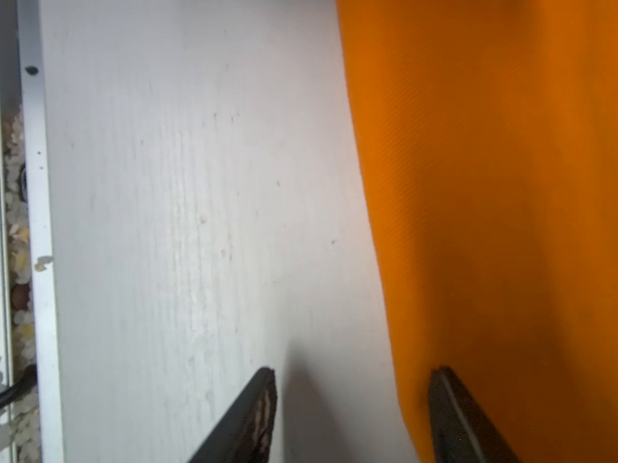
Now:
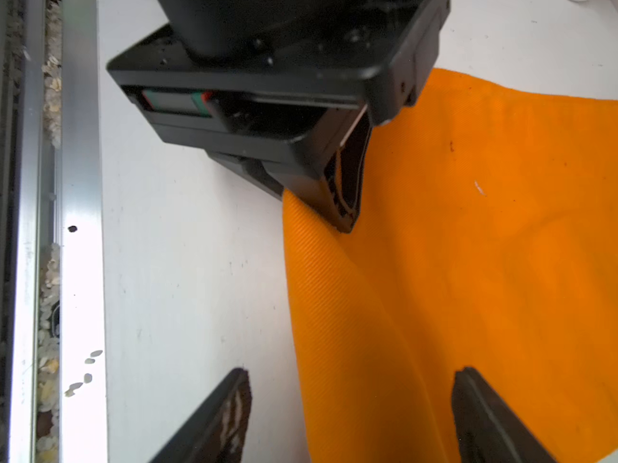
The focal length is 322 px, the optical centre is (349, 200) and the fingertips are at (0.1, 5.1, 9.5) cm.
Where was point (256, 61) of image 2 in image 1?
out of view
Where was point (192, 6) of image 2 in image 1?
out of view
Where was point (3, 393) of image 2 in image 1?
out of view
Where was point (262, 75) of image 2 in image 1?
out of view
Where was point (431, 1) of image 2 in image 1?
out of view
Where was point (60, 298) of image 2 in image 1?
[25, 156]
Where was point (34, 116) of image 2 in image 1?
out of view
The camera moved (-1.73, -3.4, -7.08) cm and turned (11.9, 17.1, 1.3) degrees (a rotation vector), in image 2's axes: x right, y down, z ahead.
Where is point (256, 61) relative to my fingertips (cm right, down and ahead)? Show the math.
Same point in image 1: out of view, so can't triangulate
Depth ≈ 8.7 cm
Right of the camera ≈ -2.5 cm
Down from the camera ≈ -3.5 cm
From the fingertips = (right, down, depth) - fingertips = (-2.5, -3.5, 8.7) - (0.1, 5.1, 9.5) = (-2.6, -8.6, -0.8) cm
Between the fingers? no
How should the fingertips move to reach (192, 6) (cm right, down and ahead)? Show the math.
Same point in image 1: out of view, so can't triangulate
Depth ≈ 8.2 cm
Right of the camera ≈ -4.0 cm
Down from the camera ≈ -4.6 cm
From the fingertips = (right, down, depth) - fingertips = (-4.0, -4.6, 8.2) - (0.1, 5.1, 9.5) = (-4.1, -9.7, -1.3) cm
Between the fingers? no
